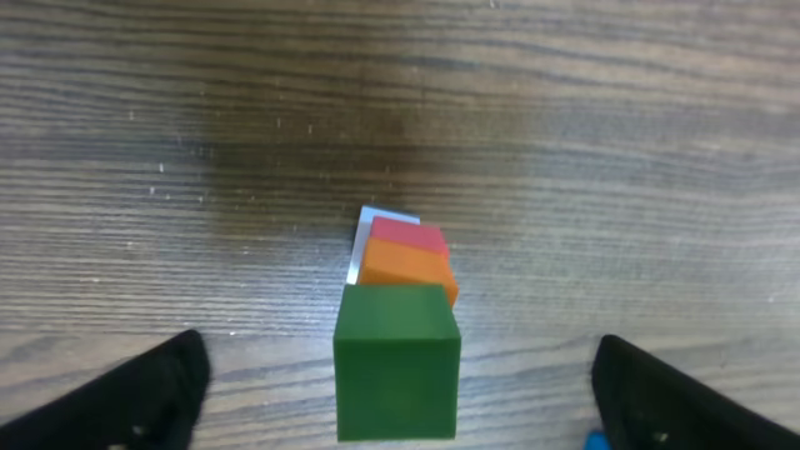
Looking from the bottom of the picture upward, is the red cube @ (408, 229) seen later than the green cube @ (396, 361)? yes
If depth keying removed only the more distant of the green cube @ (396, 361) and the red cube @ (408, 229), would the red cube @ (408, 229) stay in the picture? no
